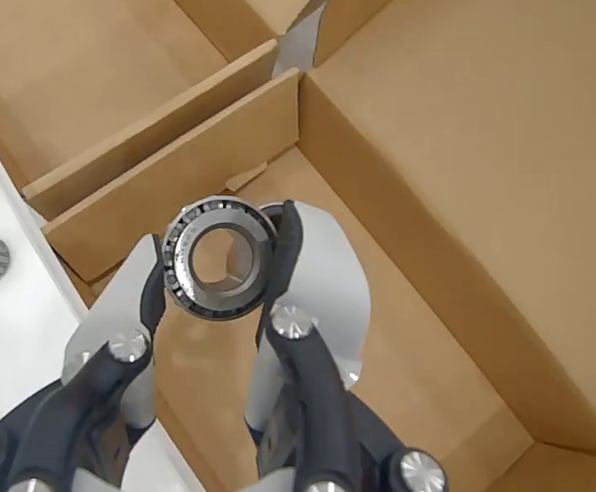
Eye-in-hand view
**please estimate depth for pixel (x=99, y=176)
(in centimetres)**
24.4cm.

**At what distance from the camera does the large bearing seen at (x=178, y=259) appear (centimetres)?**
About 12.3cm.

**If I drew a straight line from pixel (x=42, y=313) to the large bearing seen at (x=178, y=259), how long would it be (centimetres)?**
The distance is about 21.3cm.

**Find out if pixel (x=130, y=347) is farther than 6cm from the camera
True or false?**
True.

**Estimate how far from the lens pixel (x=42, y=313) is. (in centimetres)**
That's 26.5cm.

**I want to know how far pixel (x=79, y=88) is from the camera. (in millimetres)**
303mm.

